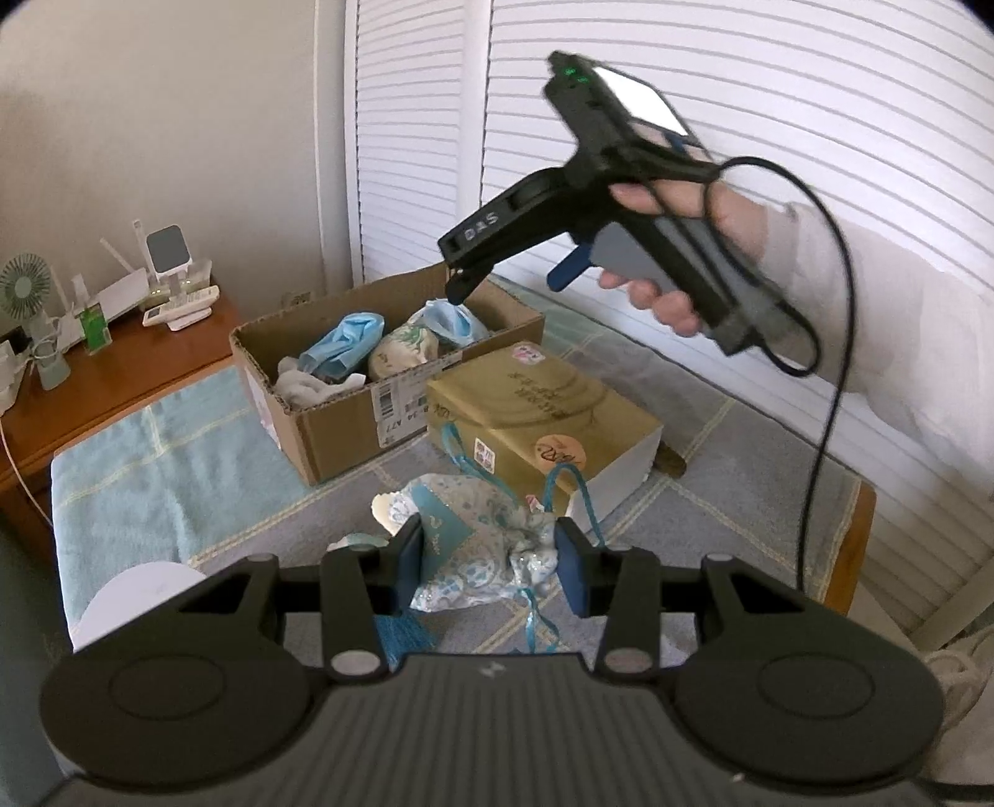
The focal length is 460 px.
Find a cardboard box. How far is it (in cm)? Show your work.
Position in the image: (522, 410)
Edges: (451, 370), (636, 488)
Size in pixels = sqrt((636 - 451)**2 + (488 - 370)**2) = 219 px
Actual size ~ 15.0 cm
Distance = focal length * actual size / size in pixels = 460 * 15.0 / 219 = 31.5 cm
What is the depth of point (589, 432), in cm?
27.5
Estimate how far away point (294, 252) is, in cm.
93.4
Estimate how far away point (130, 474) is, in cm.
29.6
